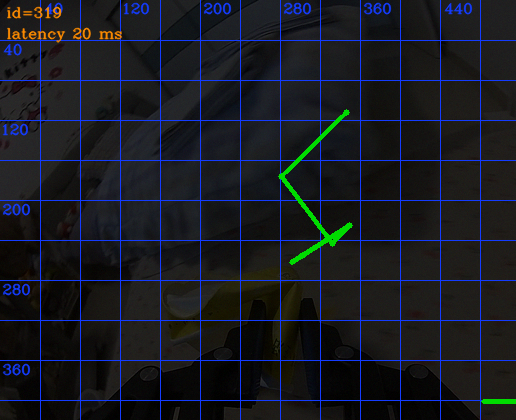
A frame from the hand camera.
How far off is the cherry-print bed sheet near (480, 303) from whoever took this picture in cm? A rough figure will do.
13 centimeters.

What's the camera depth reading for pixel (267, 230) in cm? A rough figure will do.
Its depth is about 32 centimeters.

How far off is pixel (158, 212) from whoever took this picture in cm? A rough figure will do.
34 centimeters.

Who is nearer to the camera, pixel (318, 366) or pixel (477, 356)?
pixel (318, 366)

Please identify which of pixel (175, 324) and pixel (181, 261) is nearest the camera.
Pretty sure it's pixel (175, 324).

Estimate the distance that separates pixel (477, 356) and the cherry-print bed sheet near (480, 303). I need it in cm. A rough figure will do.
Close to 5 centimeters.

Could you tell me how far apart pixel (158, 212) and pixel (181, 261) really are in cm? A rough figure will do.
That's roughly 9 centimeters.

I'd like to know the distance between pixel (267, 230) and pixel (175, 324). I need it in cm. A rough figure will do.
Looks like 21 centimeters.

